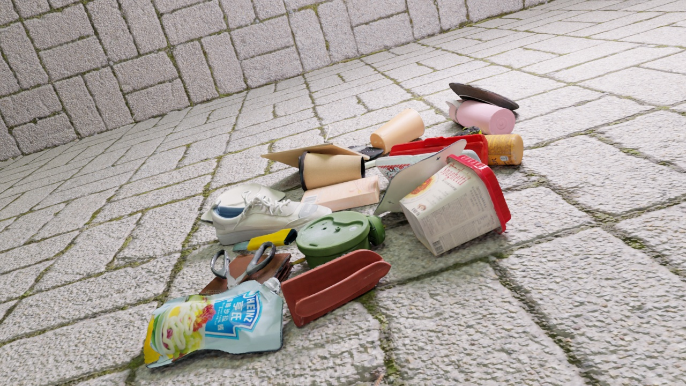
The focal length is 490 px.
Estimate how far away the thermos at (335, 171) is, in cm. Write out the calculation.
Opposite edges: (299, 172), (364, 159)
True size across the view ≈ 14.1 cm
Size in pixels = √((364 − 299)² + (172 − 159)²) = 66 px
Depth = focal length × true size ÷ size in pixels = 490 × 14.1 ÷ 66 = 104.7 cm
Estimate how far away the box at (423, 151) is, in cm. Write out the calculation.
Opposite edges: (375, 164), (487, 144)
True size across the view ≈ 21.5 cm
Size in pixels = √((487 − 375)² + (164 − 144)²) = 114 px
Depth = focal length × true size ÷ size in pixels = 490 × 21.5 ÷ 114 = 92.4 cm
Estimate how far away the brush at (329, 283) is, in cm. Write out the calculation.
Opposite edges: (289, 312), (389, 263)
True size across the view ≈ 14.8 cm
Size in pixels = √((389 − 289)² + (312 − 263)²) = 111 px
Depth = focal length × true size ÷ size in pixels = 490 × 14.8 ÷ 111 = 65.3 cm
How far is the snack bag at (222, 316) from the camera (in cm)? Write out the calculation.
Opposite edges: (147, 331), (283, 312)
True size across the view ≈ 18.4 cm
Size in pixels = √((283 − 147)² + (331 − 312)²) = 137 px
Depth = focal length × true size ÷ size in pixels = 490 × 18.4 ÷ 137 = 65.8 cm
